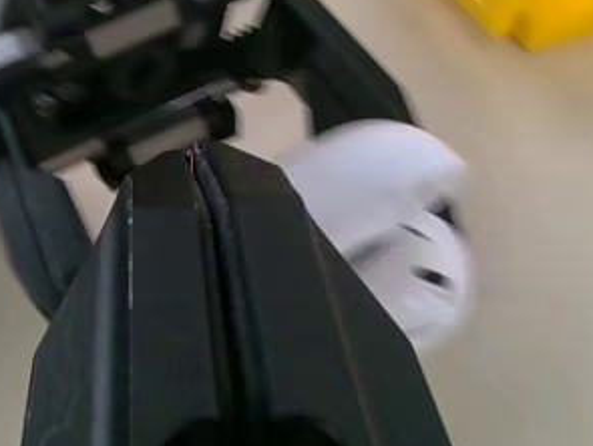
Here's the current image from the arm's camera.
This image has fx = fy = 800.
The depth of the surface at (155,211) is 2.9 in.
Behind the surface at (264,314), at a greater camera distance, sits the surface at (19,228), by 3.3 in.
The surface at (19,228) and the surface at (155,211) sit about 3.4 in from each other.
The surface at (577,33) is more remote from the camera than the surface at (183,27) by 6.2 in.
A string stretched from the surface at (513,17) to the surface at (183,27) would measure 7.5 in.
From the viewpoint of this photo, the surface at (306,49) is 7.3 in away.
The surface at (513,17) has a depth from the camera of 12.8 in.
